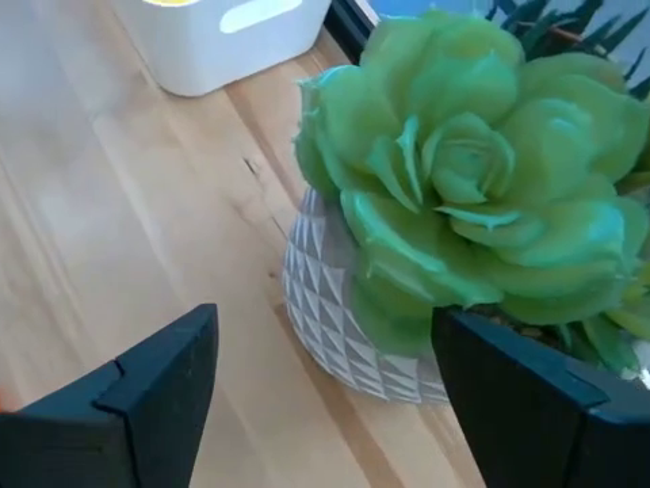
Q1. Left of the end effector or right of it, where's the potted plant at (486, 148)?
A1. right

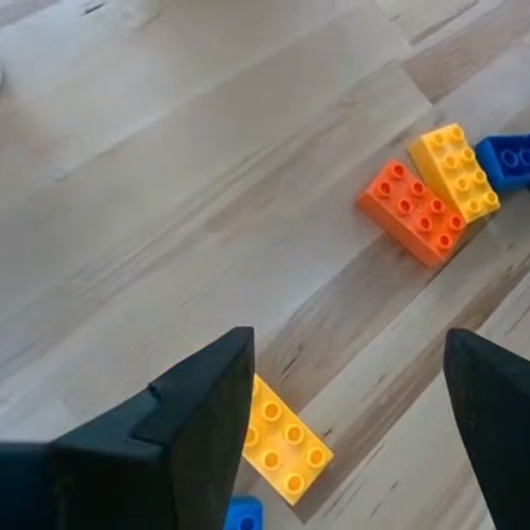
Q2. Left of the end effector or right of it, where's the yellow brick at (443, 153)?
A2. right

